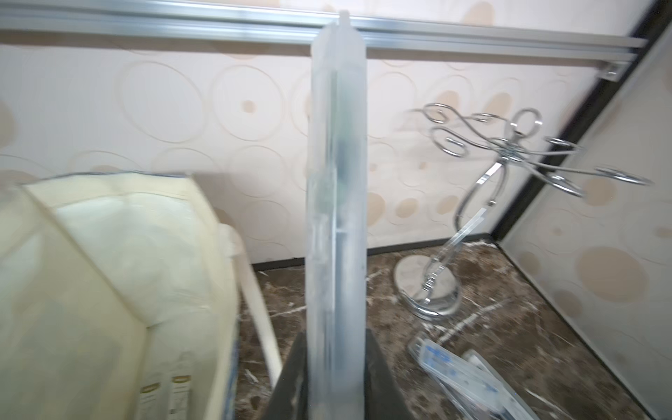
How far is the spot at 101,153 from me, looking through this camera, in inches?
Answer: 13.6
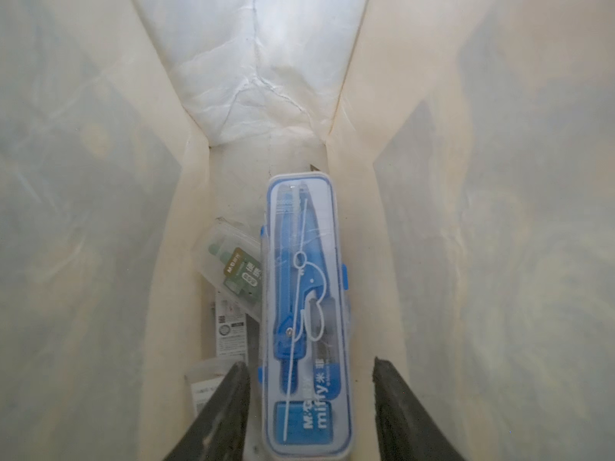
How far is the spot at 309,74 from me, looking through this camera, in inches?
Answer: 7.3
